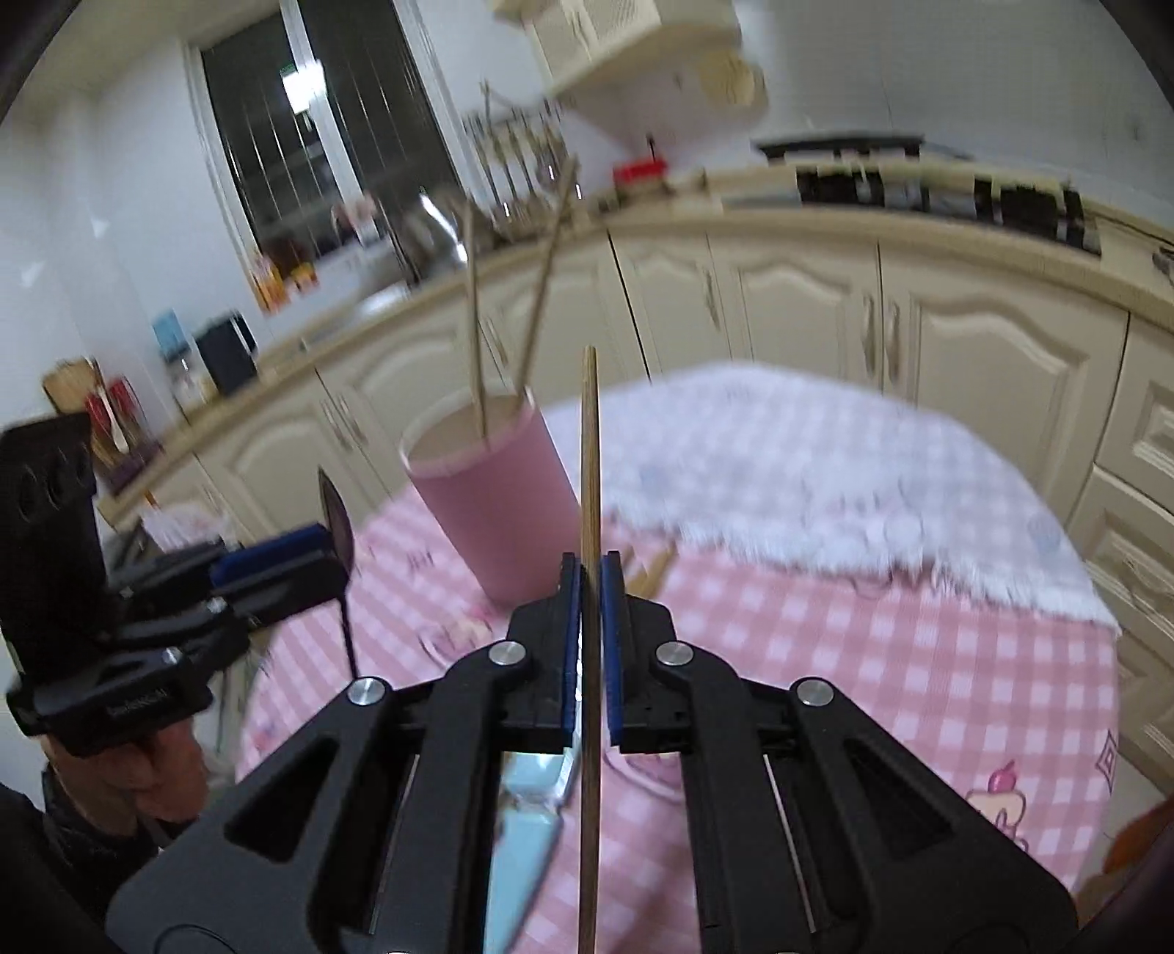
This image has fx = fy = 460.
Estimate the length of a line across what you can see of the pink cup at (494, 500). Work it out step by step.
Actual size ≈ 7.6 cm
Edge pixels: (439, 524), (565, 471)
Apparent size = sqrt((565 - 439)^2 + (524 - 471)^2) = 137 px
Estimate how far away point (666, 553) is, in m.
0.267
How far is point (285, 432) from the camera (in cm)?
97.0
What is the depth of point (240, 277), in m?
1.158
